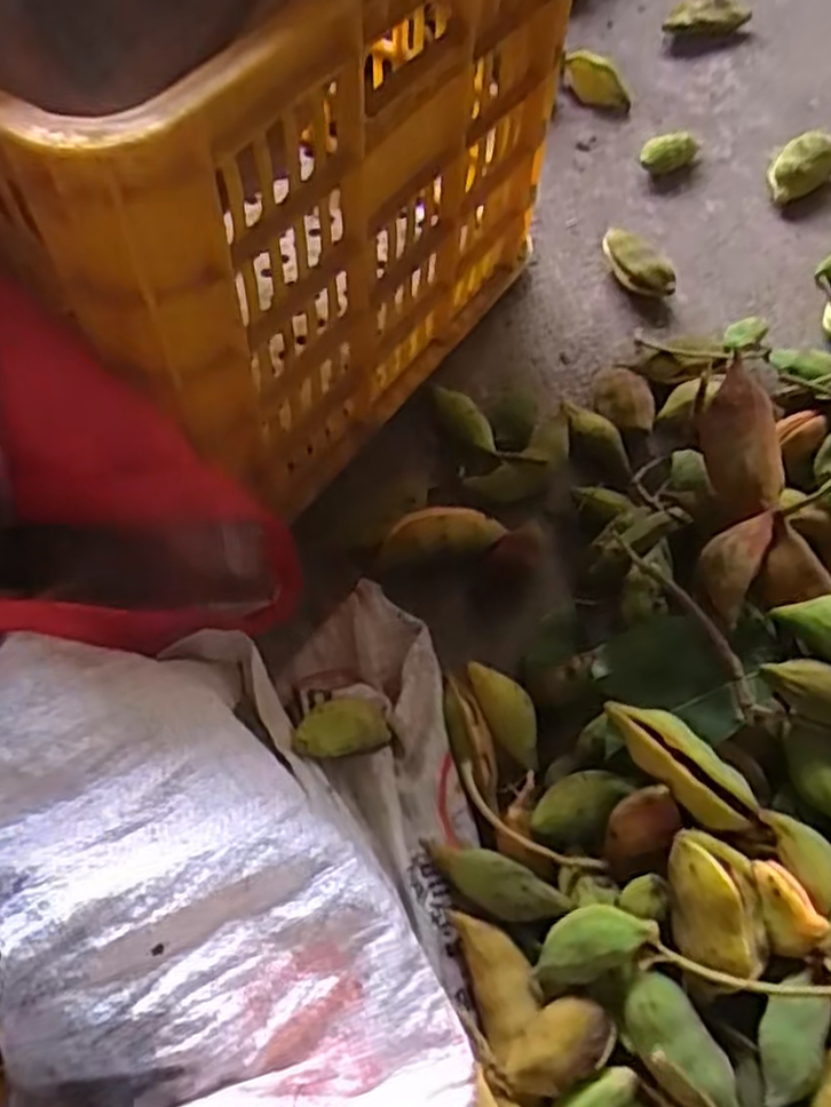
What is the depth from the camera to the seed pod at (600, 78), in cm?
78.7
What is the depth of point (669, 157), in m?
0.742
